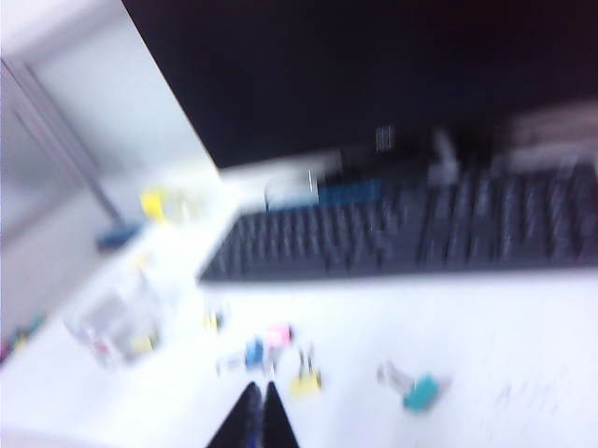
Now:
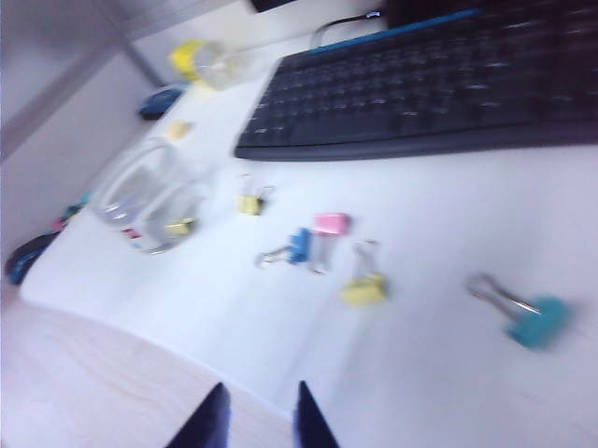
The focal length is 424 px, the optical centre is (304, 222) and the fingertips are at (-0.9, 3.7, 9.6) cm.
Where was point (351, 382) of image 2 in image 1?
out of view
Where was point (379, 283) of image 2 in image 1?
[315, 378]
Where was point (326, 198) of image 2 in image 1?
[274, 315]
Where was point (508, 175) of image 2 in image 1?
[401, 297]
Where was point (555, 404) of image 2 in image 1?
out of view
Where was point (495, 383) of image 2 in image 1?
[395, 439]
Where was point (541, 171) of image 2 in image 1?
[421, 294]
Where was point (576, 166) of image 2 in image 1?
[442, 291]
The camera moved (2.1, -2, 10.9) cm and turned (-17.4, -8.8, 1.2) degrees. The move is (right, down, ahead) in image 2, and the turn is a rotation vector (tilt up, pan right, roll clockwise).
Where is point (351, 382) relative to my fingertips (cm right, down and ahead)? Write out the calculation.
Match in image 1: out of view, so can't triangulate
Estimated depth ≈ 23.3 cm
Right of the camera = (x - centre x) * depth / focal length = (351 - 304) * 23.3 / 424 = 2.6 cm
Down from the camera = (y - centre y) * depth / focal length = (382 - 222) * 23.3 / 424 = 8.8 cm
Offset = (right, down, depth) - fingertips = (2.6, 8.8, 23.3) - (-0.9, 3.7, 9.6) = (3.5, 5.1, 13.7) cm
Between the fingers? no
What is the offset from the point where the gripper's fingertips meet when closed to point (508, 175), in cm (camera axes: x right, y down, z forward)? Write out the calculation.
Match in image 1: (401, 297)
Lens distortion: small
Without the rotation = (401, 297) rotated by (17.4, 8.8, -1.2) degrees = (472, 165)
Shift in x = 472 - 508 = -36 px
Pixels from centre = 472 - 304 = 168 px
Depth = (focal length * move right - pixels from centre * move ahead) / shift = (424 * 2.1 - 168 * 10.9) / (-36) = (890.4 - 1831.2) / (-36) = -940.8 / (-36) = 26.1 cm
Right of the camera = (x - centre x) * depth / focal length = (508 - 304) * 26.1 / 424 = 12.6 cm
Down from the camera = (y - centre y) * depth / focal length = (175 - 222) * 26.1 / 424 = -2.9 cm
Offset = (right, down, depth) - fingertips = (12.6, -2.9, 26.1) - (-0.9, 3.7, 9.6) = (13.5, -6.6, 16.5) cm
Between the fingers? no
